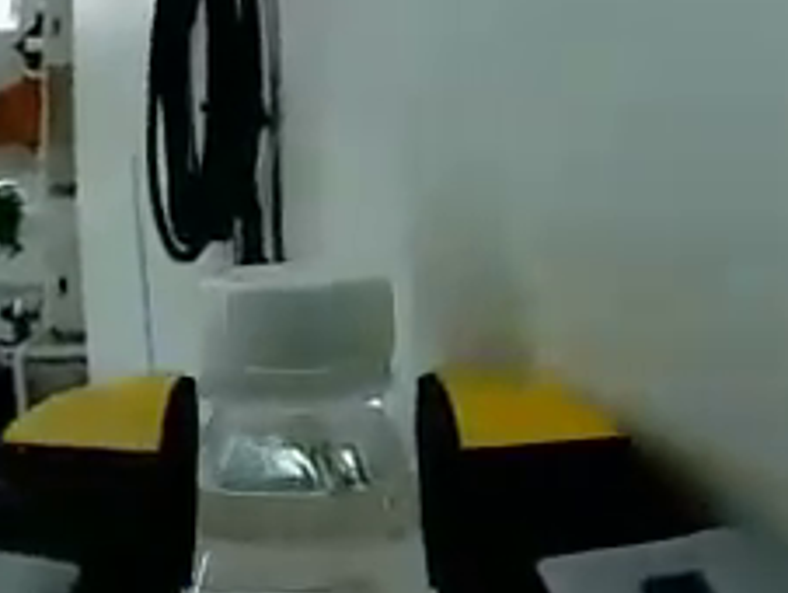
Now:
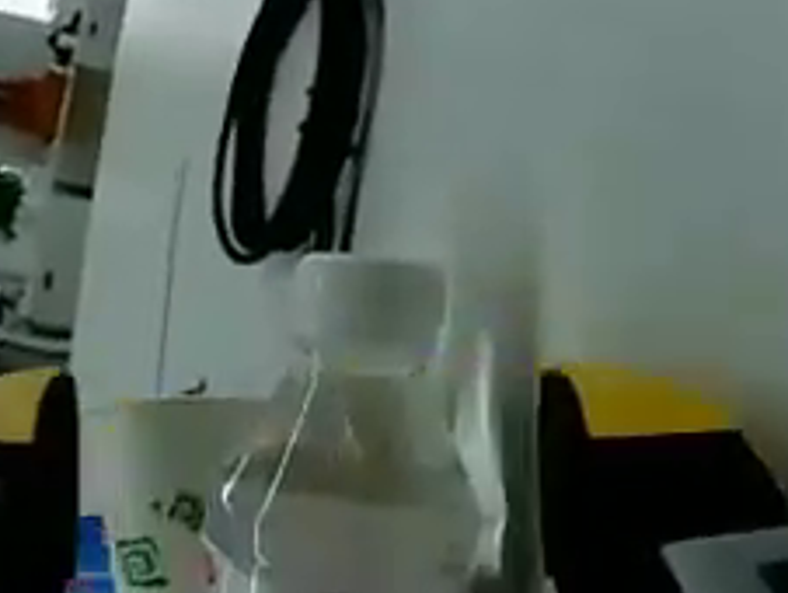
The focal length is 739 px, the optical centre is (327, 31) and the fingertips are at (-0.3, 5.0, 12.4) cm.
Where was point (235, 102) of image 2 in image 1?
[156, 83]
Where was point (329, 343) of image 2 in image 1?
[228, 373]
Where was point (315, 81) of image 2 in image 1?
[210, 53]
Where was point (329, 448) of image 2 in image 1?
[254, 499]
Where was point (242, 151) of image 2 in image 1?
[170, 134]
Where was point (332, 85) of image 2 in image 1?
[229, 50]
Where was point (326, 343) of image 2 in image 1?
[224, 374]
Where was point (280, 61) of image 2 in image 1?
[192, 32]
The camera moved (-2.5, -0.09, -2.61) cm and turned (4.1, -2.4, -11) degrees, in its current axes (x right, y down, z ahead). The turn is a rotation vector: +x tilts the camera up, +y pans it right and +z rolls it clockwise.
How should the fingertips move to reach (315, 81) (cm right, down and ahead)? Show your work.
Same point in image 1: (210, 53)
Lens distortion: small
With the camera's turn undone = (210, 53) rotated by (-4.1, 2.4, 11) degrees = (234, 86)
Disparity in x = 234 - 315 = -81 px
Pixels from centre = 234 - 327 = -93 px
Depth = (focal length · move right - pixels from centre · move ahead) / disparity = (739 · (-2.5) - (-93) · (-2.61)) / (-81) = (-1847.5 - 242.73) / (-81) = -2090.23 / (-81) = 25.8 cm
Right of the camera = (x - centre x) · depth / focal length = (315 - 327) · 25.8 / 739 = -0.4 cm
Down from the camera = (y - centre y) · depth / focal length = (81 - 31) · 25.8 / 739 = 1.7 cm
Offset = (right, down, depth) - fingertips = (-0.4, 1.7, 25.8) - (-0.3, 5.0, 12.4) = (-0.1, -3.3, 13.4) cm
Would closing now pinch that exact spot? no
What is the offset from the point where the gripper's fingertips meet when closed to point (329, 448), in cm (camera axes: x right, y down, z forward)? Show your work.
Same point in image 1: (254, 499)
Lens distortion: too large to triangulate
Depth ≈ 13.0 cm
Right of the camera ≈ 0.0 cm
Down from the camera ≈ 8.3 cm
Offset = (right, down, depth) - fingertips = (0.0, 8.3, 13.0) - (-0.3, 5.0, 12.4) = (0.3, 3.3, 0.6) cm
Would closing now pinch that exact spot? no
